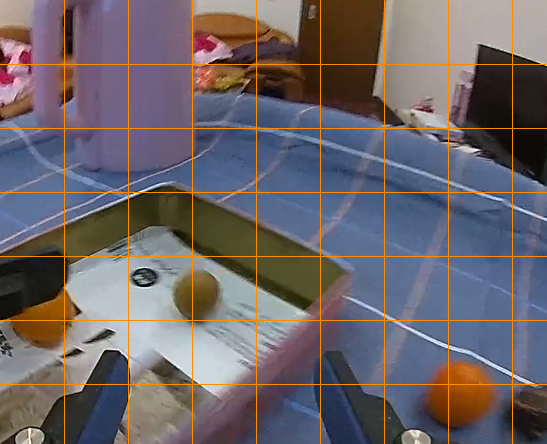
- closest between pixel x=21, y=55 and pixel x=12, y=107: Pixel x=12, y=107.
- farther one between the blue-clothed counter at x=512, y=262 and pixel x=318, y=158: Pixel x=318, y=158.
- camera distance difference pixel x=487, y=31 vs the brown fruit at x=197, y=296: 68 inches.
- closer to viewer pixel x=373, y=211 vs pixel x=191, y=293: Pixel x=191, y=293.
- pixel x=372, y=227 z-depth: 14 inches.
